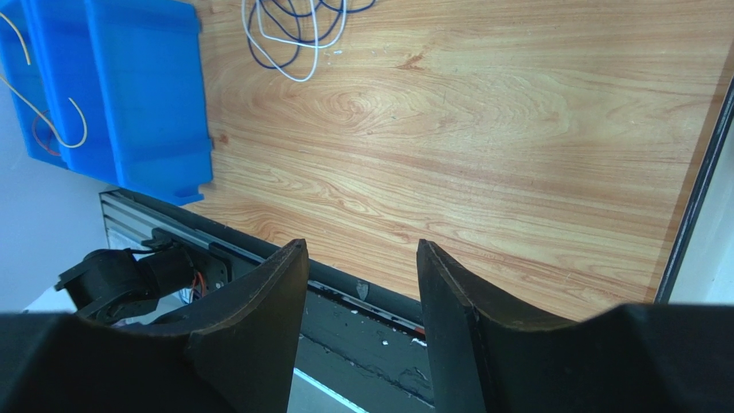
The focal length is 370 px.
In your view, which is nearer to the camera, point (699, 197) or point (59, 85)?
point (699, 197)

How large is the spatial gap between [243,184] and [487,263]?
0.974ft

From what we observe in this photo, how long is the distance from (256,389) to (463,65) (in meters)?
0.25

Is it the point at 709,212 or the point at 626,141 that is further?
the point at 626,141

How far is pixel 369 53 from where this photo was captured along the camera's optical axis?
30.6 cm

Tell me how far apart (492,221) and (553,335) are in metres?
0.25

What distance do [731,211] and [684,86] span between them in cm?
7.1

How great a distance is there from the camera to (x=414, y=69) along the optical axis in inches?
11.29

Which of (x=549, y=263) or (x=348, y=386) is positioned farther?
(x=348, y=386)

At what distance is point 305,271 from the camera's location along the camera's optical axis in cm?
14.4

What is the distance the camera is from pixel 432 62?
27.7 cm

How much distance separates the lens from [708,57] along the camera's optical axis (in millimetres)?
192

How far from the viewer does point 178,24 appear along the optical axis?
1.327 feet

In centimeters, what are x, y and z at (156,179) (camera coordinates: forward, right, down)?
(41.2, -23.0, -2.9)

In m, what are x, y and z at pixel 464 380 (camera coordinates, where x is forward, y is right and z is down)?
(0.076, 0.021, 0.036)

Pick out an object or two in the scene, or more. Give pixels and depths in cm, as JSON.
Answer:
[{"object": "bin", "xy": [35, 98], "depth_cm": 53.9}]

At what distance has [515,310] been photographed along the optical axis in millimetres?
75

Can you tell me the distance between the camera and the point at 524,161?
256 mm
